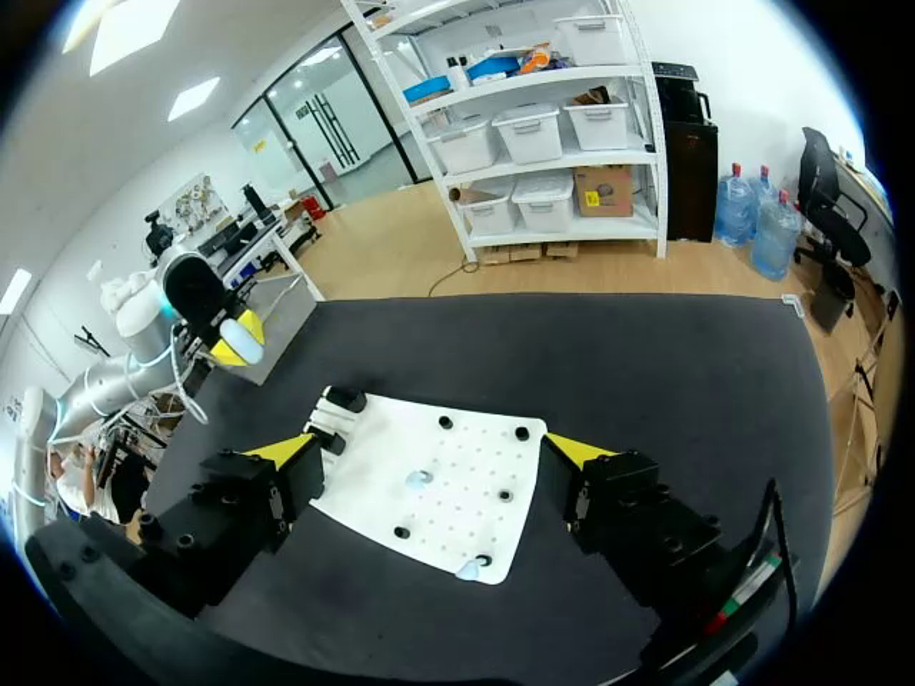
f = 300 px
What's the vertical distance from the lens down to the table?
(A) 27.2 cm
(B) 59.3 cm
(A)

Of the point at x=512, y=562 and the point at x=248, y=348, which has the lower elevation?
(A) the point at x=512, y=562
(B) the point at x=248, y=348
(A)

